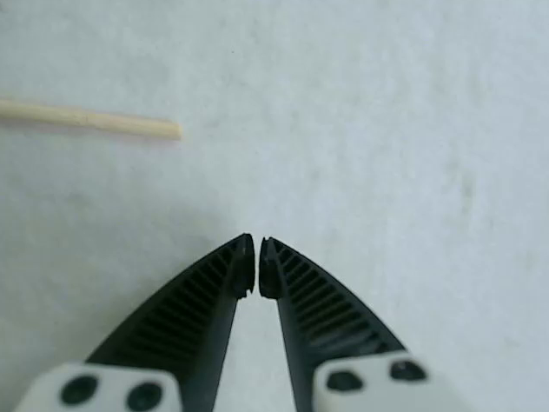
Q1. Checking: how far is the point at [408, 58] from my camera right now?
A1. ~21.2 centimetres.

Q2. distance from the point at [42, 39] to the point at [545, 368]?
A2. ~34.9 centimetres.

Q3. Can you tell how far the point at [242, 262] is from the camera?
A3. ~12.2 centimetres.

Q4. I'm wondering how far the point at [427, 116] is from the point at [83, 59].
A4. ~17.4 centimetres.

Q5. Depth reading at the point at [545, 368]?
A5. ~27.2 centimetres.

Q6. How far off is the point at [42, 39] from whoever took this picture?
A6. ~15.1 centimetres.

